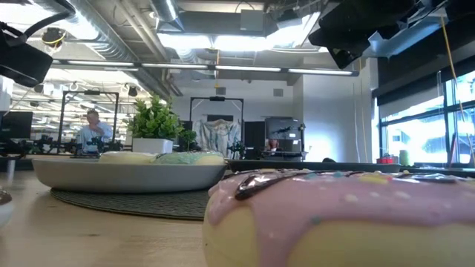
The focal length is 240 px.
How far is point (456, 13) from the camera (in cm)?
30.2
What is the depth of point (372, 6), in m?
0.234
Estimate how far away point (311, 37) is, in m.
0.258
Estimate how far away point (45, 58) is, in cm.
25.0
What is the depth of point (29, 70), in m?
0.239
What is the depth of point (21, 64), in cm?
23.4
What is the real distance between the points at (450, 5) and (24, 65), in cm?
48.9
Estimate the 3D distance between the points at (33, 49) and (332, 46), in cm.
31.0
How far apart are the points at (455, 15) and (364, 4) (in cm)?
17.0
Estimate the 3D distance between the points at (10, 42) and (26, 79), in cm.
4.3
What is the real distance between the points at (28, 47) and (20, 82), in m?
0.054
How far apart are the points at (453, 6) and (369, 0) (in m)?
0.159
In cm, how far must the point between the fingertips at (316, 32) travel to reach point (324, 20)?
1.5
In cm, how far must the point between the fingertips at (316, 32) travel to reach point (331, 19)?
1.8
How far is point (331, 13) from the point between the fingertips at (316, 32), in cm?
2.1
